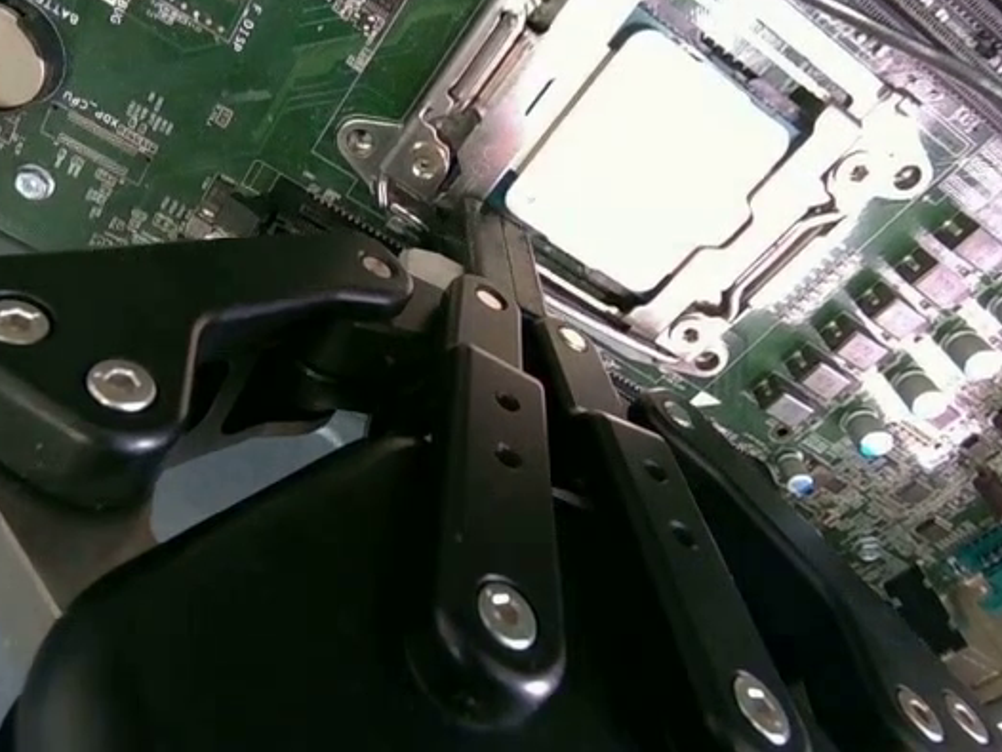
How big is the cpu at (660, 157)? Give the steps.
Real size ~ 4.3 cm
Edges: (582, 262), (723, 75)
Size in pixels = sqrt((723 - 582)**2 + (262 - 75)**2) = 234 px
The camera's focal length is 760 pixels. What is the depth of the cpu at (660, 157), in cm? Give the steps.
Distance = focal length * real size / size in pixels = 760 * 4.3 / 234 = 14.0 cm
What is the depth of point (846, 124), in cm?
13.9
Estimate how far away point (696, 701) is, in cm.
6.3
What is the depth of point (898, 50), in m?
0.136
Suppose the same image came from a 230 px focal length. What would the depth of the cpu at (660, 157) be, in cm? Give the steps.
Distance = focal length * real size / size in pixels = 230 * 4.3 / 234 = 4.2 cm
